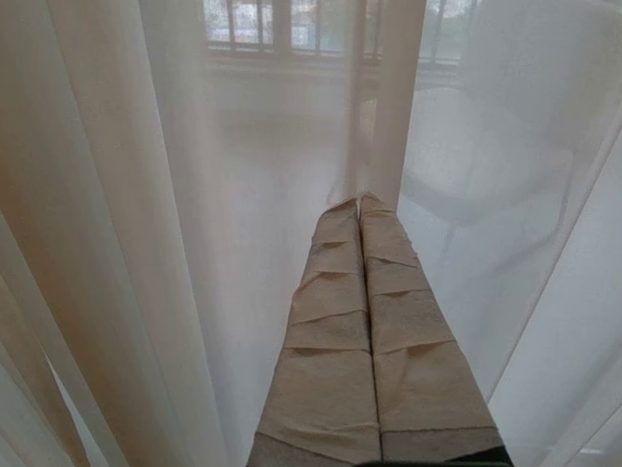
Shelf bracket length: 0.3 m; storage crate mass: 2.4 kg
Operator: Relative to the camera, is the spot at pixel (x=272, y=33) farther off than the spot at pixel (x=555, y=228)?
Robot: no
Operator: From the camera's point of view, is the spot at (x=515, y=102) or the spot at pixel (x=497, y=254) farther away?
Robot: spot at pixel (x=497, y=254)
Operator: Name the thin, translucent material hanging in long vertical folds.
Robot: It is a sheer curtain.
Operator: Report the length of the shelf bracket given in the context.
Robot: 0.3 m
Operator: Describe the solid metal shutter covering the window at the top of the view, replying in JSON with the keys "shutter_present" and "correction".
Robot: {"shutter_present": false, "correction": "The window has no solid shutter; it has bars with gaps that show the outdoors."}
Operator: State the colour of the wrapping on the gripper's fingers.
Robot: The wrapping is tan.
Operator: So how far away from us is the spot at pixel (x=203, y=149) in this picture (cm)?
Robot: 38.0
Operator: Which has the lower depth value, the spot at pixel (x=176, y=308) or the spot at pixel (x=330, y=118)?
Robot: spot at pixel (x=330, y=118)
